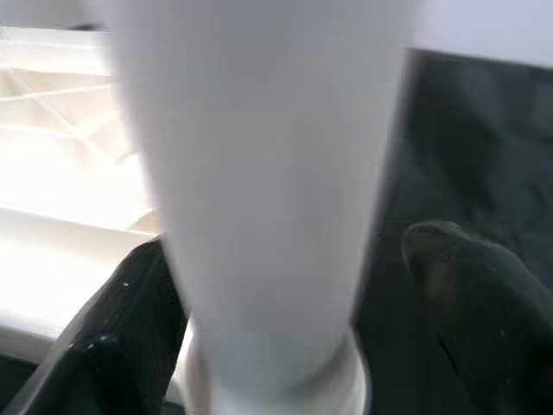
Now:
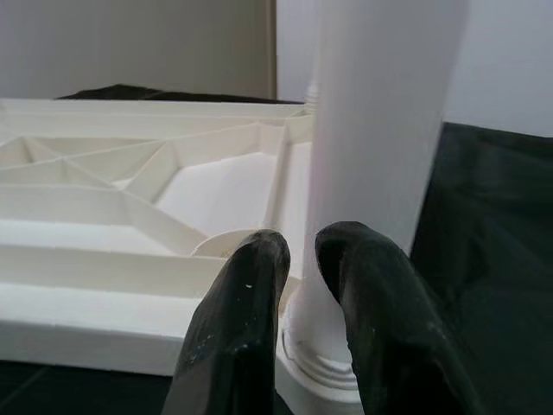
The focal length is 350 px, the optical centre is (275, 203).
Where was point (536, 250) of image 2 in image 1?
out of view
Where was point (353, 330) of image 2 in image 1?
on the gripper
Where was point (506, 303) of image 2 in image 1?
out of view
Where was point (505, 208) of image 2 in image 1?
out of view
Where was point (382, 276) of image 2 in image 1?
on the gripper
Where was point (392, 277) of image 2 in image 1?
on the gripper
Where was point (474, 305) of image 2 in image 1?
out of view
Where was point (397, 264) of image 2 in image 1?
on the gripper
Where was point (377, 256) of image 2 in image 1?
on the gripper
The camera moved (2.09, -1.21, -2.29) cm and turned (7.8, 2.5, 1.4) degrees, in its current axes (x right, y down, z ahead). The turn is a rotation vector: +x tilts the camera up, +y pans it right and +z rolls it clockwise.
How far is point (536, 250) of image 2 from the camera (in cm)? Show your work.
In image 1: out of view, so can't triangulate
Estimated depth ≈ 21.6 cm
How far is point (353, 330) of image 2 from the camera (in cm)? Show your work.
In image 1: it moves with the camera, so can't triangulate
Estimated depth ≈ 7.1 cm
